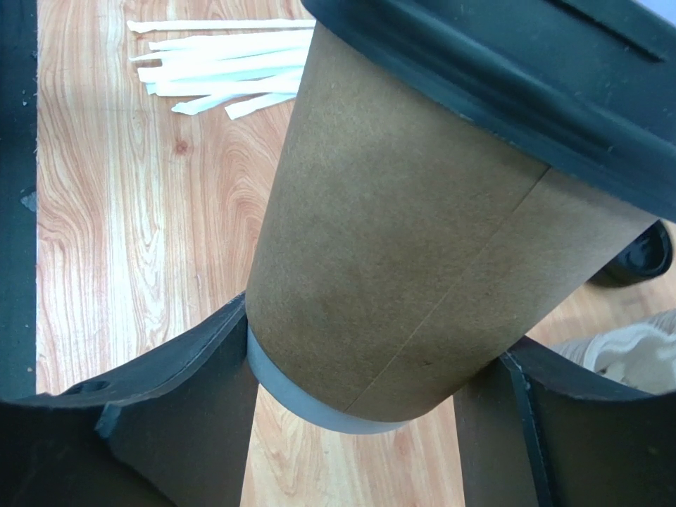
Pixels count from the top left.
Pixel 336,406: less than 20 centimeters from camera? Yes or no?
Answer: Yes.
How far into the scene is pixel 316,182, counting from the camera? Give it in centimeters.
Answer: Close to 8.0 centimeters.
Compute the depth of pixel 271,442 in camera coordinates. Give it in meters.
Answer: Around 0.353 meters.
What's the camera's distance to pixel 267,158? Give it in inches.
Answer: Around 17.5 inches.
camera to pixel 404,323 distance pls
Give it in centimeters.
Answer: It's about 8.6 centimeters away.
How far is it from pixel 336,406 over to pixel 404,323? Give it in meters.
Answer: Roughly 0.034 meters.
